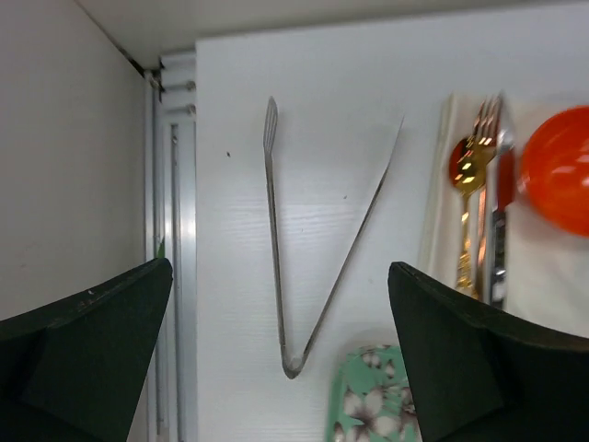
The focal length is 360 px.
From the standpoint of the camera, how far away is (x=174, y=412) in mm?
374

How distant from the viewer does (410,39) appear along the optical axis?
371mm

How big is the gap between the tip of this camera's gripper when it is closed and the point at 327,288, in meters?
0.217

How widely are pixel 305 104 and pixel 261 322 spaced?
0.756 ft

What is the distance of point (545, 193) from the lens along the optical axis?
29.7 centimetres

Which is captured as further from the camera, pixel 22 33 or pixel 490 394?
pixel 22 33

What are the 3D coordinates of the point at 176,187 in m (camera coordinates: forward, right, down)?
(0.403, -0.129, -0.044)

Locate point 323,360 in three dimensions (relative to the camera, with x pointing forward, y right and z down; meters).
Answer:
(0.350, 0.032, 0.131)

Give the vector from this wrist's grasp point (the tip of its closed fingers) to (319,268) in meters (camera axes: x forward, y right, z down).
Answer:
(0.211, 0.034, 0.025)

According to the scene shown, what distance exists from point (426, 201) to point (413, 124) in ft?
0.259

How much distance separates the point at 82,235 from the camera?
1.076 ft

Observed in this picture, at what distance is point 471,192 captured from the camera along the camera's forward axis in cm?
34.1

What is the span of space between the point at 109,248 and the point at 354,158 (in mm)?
267

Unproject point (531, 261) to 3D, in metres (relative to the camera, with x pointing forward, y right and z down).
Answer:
(0.330, 0.223, 0.033)

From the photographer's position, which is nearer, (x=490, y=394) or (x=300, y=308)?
(x=490, y=394)

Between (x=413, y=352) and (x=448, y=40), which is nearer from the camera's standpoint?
(x=413, y=352)

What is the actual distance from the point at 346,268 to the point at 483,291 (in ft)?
0.420

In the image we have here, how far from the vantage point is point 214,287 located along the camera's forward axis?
373 millimetres

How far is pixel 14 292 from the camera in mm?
256

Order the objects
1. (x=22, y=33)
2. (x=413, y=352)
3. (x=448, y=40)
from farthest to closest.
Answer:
1. (x=448, y=40)
2. (x=22, y=33)
3. (x=413, y=352)

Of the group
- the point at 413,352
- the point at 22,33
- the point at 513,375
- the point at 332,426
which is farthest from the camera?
the point at 332,426

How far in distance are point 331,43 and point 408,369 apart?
356 mm

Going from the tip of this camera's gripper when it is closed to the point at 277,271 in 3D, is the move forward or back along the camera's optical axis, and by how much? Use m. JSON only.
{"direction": "forward", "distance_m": 0.215}

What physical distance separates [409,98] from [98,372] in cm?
36.2

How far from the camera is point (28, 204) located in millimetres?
273

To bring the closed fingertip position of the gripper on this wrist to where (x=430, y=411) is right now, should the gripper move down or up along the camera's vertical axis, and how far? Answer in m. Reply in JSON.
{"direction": "down", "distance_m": 0.037}

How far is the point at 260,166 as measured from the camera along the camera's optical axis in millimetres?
379
